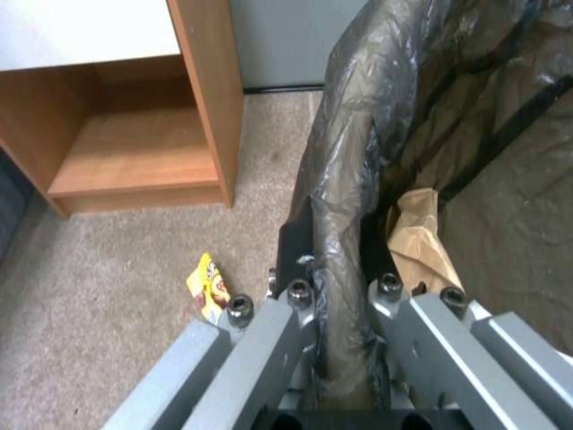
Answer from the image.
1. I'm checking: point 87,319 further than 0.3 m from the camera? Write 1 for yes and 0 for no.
1
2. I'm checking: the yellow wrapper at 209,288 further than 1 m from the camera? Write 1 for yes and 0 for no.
0
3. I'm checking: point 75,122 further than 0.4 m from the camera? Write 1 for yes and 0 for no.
1
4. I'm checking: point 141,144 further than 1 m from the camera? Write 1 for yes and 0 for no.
0
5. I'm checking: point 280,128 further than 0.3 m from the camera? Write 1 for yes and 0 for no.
1
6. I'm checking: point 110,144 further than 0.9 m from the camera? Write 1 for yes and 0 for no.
0
